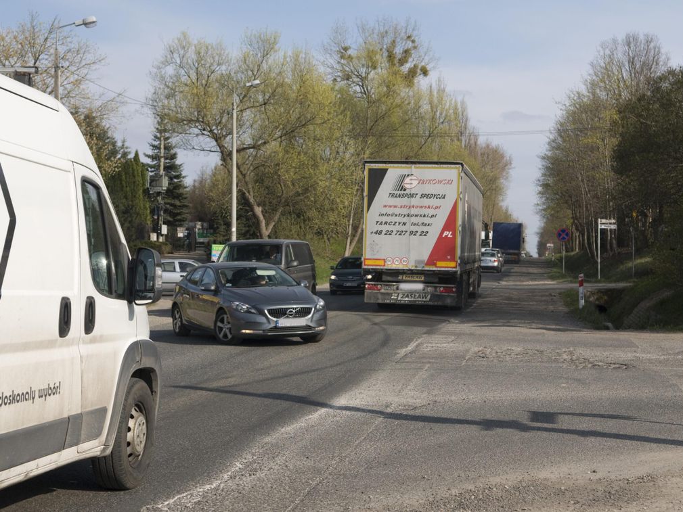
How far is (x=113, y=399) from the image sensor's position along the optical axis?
542 cm

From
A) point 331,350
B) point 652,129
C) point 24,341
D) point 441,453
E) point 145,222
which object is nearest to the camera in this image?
point 24,341

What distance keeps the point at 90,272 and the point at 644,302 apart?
2281cm

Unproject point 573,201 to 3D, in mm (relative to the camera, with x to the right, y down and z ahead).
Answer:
(15347, -3625, 57746)

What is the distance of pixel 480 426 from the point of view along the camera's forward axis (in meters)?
8.16

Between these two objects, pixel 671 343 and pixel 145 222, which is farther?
pixel 145 222

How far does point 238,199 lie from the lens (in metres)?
50.8

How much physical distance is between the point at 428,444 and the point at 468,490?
1530mm

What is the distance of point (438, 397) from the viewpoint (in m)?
9.90

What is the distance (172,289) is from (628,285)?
1734 centimetres

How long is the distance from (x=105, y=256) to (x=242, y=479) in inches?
74.5

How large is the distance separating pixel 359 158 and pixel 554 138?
13.8 meters

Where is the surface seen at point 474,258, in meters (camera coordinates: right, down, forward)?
(4.39, 0.07, 28.77)

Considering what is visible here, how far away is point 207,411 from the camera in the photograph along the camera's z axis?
29.3ft

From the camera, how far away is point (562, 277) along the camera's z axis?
5015 cm

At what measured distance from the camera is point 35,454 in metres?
4.54

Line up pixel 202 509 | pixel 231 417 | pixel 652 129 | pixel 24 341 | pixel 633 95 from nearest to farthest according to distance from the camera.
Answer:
pixel 24 341 < pixel 202 509 < pixel 231 417 < pixel 652 129 < pixel 633 95

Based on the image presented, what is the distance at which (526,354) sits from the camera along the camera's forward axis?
14.2m

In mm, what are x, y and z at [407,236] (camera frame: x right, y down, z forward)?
(1732, -512, 22855)

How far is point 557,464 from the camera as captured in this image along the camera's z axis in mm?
6632

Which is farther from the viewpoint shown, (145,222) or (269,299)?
(145,222)

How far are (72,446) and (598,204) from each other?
165 ft

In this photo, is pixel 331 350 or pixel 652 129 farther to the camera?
pixel 652 129
